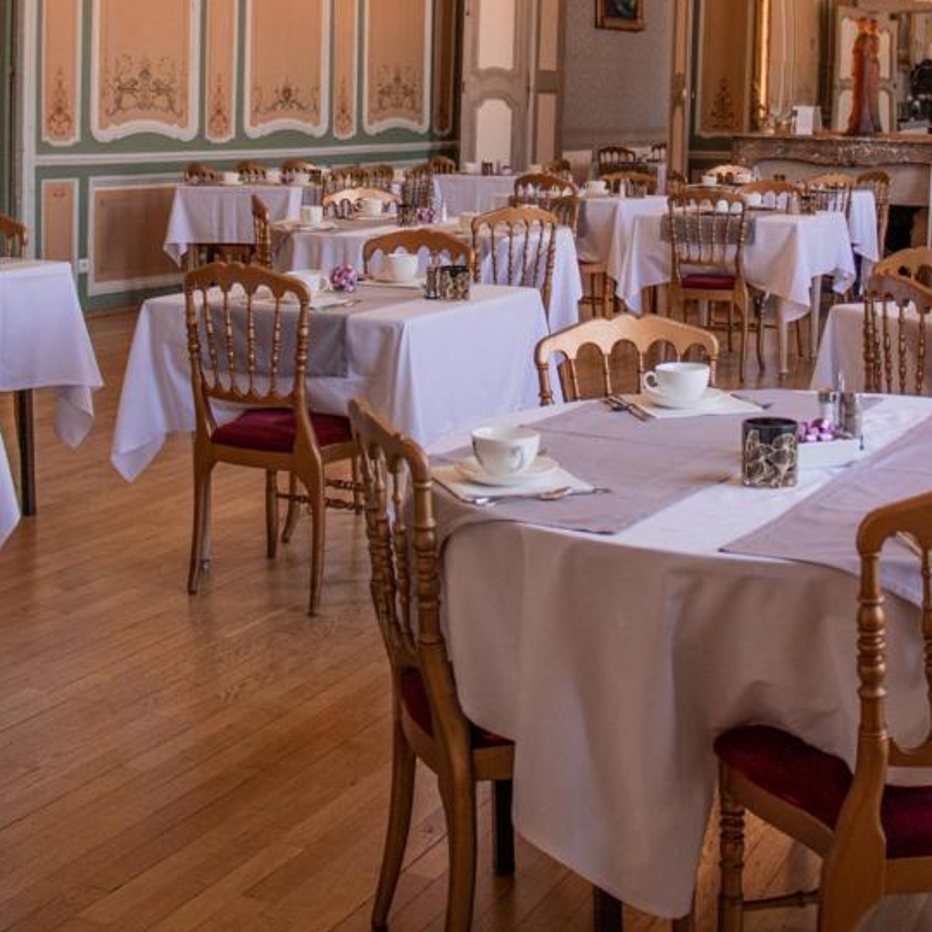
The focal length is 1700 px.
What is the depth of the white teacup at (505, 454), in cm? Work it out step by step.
Endpoints: (472, 449), (540, 449)
True size ~ 10.7 cm
Size in the image = 540 - 472 = 68 px
Depth = focal length * true size / size in the image = 1700 * 10.7 / 68 = 267.5 cm
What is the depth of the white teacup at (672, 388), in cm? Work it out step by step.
Endpoints: (642, 385), (710, 385)
True size ~ 13.0 cm
Size in the image = 710 - 642 = 68 px
Depth = focal length * true size / size in the image = 1700 * 13.0 / 68 = 325.0 cm
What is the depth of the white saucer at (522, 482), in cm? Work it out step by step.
Endpoints: (460, 478), (565, 475)
True size ~ 16.7 cm
Size in the image = sqrt((565 - 460)**2 + (478 - 475)**2) = 105 px
Depth = focal length * true size / size in the image = 1700 * 16.7 / 105 = 270.4 cm
